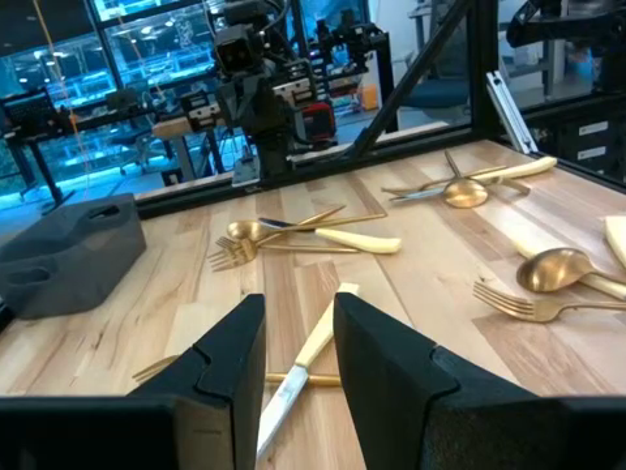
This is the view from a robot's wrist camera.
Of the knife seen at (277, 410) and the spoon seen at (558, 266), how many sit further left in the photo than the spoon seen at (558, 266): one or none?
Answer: One
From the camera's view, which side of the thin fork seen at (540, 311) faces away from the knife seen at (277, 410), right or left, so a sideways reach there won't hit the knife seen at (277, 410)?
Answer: Right
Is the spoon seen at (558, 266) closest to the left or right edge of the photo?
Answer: Right
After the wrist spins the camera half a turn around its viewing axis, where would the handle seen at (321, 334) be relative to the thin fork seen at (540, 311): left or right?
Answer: Right
